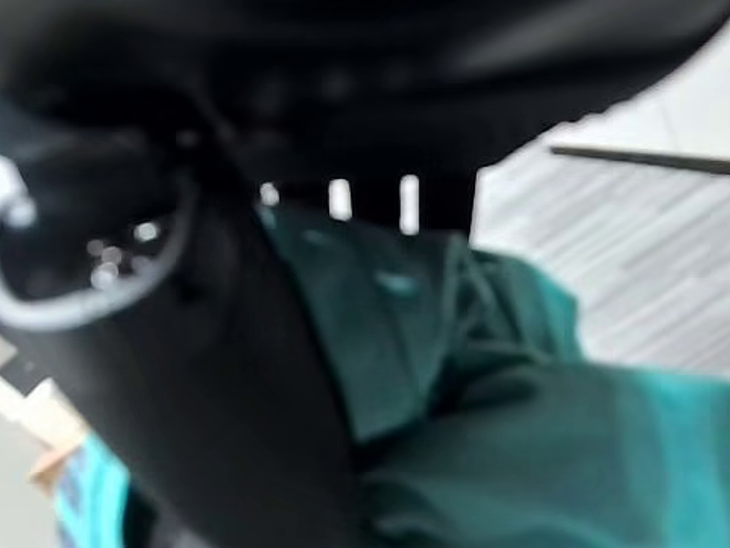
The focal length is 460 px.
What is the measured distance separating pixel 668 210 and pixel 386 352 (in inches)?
58.54

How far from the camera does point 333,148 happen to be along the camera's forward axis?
64 millimetres

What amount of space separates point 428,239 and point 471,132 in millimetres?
22

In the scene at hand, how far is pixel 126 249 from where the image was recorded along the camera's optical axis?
5.8 centimetres

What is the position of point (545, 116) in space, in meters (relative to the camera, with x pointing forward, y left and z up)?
(0.061, -0.024, 0.021)

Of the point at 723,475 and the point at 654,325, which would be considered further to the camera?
the point at 654,325

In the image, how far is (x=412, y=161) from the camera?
6.7 cm

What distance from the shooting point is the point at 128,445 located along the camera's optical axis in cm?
6.1

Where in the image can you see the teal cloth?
(554, 481)

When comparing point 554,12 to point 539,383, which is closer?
point 554,12

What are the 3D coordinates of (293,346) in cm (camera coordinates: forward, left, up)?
(6.5, 1.0, -1.0)

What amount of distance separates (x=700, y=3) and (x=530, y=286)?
0.051m

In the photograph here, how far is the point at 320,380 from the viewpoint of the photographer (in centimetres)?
6.8

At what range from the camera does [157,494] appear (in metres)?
0.066

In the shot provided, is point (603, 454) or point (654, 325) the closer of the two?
point (603, 454)

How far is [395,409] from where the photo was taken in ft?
0.237

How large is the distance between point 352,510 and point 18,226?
6.2 cm

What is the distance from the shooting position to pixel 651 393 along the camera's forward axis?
8.1cm
